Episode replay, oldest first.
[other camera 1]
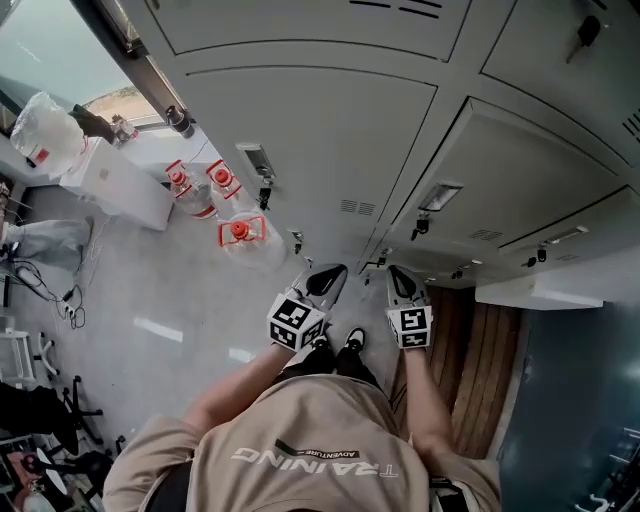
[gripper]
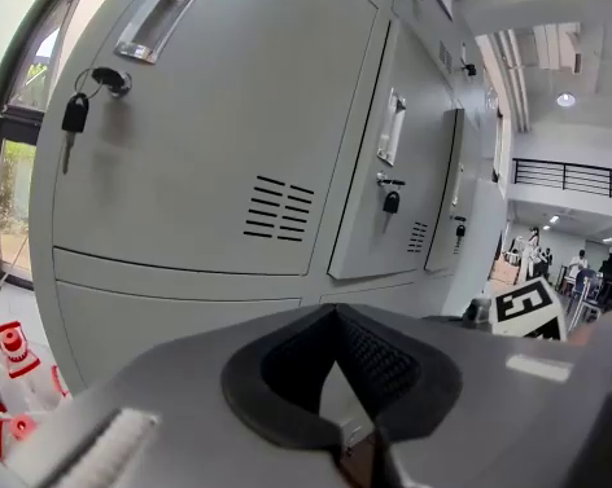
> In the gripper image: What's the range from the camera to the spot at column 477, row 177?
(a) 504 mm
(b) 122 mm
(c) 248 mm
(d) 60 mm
a
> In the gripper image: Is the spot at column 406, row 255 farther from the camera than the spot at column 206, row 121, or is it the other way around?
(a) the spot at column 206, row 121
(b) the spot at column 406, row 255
b
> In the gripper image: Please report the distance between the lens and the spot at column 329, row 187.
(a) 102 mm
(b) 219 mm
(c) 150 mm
b
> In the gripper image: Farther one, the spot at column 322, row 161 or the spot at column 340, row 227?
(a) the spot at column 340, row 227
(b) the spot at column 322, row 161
a
